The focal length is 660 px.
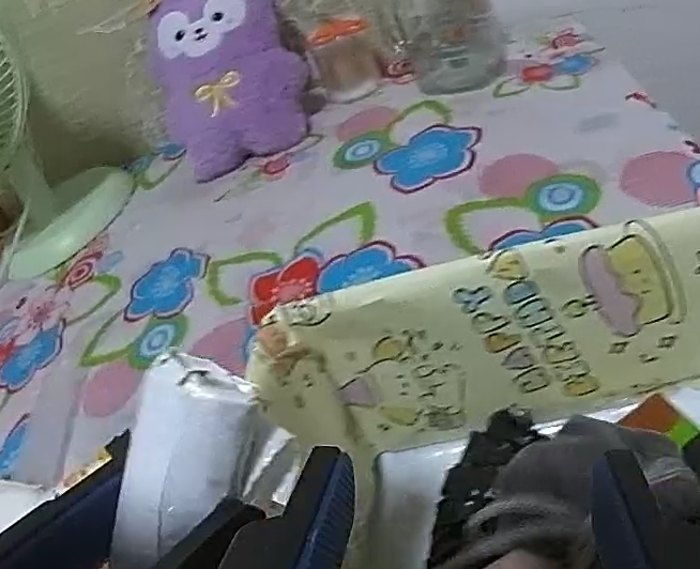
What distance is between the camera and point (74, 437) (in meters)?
0.400

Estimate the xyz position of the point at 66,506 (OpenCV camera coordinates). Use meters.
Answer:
(-0.061, 0.045, 0.124)

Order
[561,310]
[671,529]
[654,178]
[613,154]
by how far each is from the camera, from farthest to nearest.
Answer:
[613,154] → [654,178] → [561,310] → [671,529]

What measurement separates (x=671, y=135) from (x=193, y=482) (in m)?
0.402

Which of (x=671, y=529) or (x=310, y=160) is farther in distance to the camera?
(x=310, y=160)

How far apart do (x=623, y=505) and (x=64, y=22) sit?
74.2cm

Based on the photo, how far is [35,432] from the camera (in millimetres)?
420

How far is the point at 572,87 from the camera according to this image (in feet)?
1.654

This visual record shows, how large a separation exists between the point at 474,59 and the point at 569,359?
378 millimetres

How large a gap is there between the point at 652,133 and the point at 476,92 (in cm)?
17.9

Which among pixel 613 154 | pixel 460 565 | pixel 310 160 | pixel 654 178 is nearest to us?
pixel 460 565

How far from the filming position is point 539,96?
20.03 inches

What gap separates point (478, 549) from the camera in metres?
0.188

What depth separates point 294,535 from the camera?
0.093m

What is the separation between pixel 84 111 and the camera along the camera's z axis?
2.346 feet

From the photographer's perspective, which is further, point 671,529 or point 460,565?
point 460,565

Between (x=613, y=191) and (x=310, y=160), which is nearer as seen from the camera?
(x=613, y=191)

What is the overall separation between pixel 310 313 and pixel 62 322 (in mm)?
369

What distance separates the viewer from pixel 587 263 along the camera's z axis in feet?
0.695

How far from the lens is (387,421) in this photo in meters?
0.265

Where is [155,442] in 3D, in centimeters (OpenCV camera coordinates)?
(-4.2, 3.2, 13.2)

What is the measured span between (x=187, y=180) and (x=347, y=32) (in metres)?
0.210

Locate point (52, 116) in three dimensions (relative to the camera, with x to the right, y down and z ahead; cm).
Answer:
(-36.1, -19.8, 71.5)
